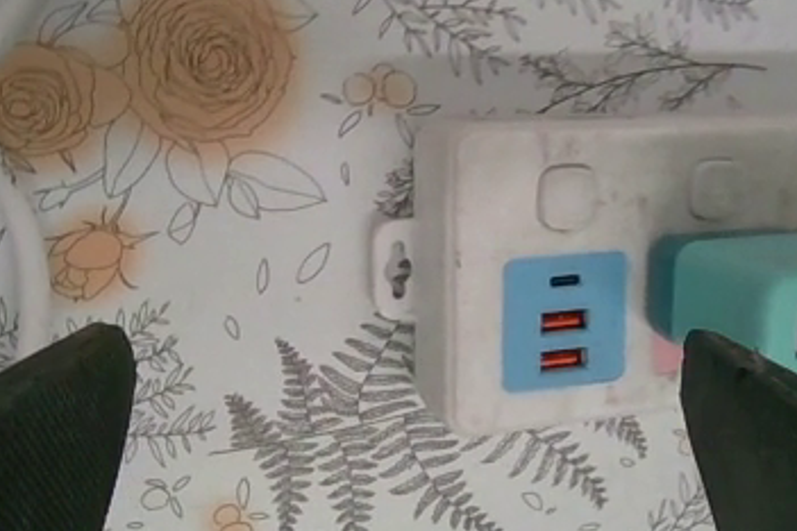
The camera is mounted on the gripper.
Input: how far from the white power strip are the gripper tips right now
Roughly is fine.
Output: 8 centimetres
